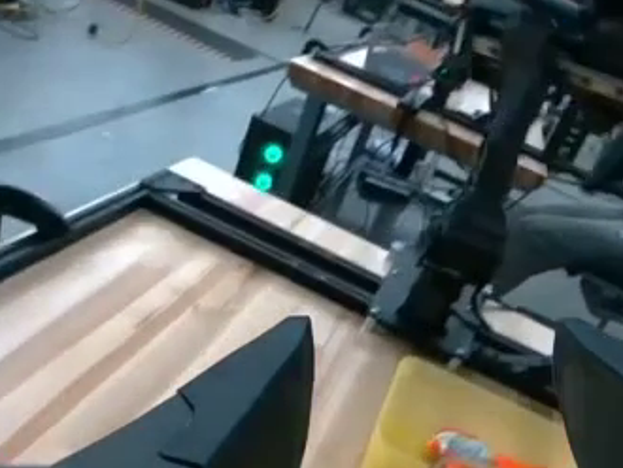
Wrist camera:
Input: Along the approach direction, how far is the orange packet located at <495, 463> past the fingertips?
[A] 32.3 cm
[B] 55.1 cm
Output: A
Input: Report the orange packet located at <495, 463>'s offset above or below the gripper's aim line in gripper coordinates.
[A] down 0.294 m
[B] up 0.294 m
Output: A
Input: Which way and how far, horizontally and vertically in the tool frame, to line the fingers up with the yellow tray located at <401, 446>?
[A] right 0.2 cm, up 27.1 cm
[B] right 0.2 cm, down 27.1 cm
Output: B
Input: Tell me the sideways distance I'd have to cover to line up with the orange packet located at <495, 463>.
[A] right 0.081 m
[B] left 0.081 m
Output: A
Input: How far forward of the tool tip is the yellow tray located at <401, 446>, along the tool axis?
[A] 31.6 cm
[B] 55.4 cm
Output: A
